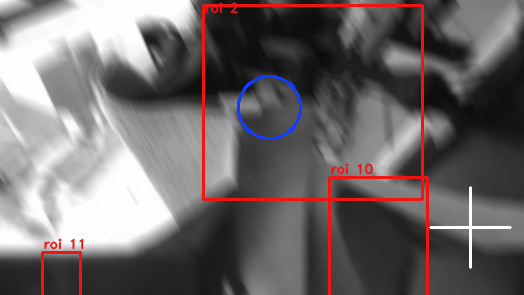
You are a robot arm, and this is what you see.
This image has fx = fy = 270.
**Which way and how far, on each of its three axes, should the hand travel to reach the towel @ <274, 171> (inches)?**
left by 0.2 in, up by 0.1 in, forward by 0.7 in

